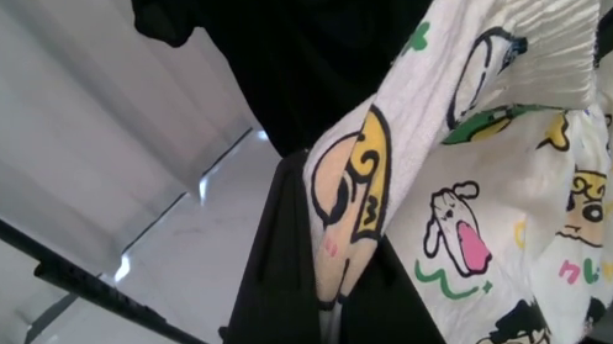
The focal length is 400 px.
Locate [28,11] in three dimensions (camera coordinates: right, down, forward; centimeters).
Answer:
(-74.6, -43.3, 101.8)

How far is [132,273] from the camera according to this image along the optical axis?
4.886ft

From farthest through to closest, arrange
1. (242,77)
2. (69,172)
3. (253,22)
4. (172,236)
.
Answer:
(172,236) → (69,172) → (242,77) → (253,22)

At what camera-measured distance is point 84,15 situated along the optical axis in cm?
111.7

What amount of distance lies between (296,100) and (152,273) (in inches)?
39.35

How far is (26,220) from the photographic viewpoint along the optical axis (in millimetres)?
1223

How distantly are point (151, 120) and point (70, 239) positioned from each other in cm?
51.6

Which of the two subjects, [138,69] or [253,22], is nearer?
[253,22]

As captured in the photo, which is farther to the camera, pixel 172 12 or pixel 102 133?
pixel 102 133

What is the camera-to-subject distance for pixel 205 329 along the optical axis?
124.8cm

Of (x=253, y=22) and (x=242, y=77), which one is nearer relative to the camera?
(x=253, y=22)

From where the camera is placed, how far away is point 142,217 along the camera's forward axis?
1.562 m

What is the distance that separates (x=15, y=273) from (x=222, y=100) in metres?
0.984

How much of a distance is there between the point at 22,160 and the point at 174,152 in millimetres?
520

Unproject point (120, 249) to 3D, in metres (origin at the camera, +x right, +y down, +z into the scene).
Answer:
(-0.739, 0.310, 1.533)

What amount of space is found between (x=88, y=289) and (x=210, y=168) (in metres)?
1.119

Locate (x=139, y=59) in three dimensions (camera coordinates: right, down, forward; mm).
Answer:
(-554, -374, 1297)

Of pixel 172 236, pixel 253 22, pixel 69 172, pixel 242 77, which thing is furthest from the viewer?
pixel 172 236

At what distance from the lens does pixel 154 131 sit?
57.04 inches

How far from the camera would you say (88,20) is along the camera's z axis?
1.131 meters

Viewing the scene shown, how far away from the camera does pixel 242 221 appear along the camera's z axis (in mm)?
1471

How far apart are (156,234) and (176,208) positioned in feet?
0.434

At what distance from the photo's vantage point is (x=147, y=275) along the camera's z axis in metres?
1.456
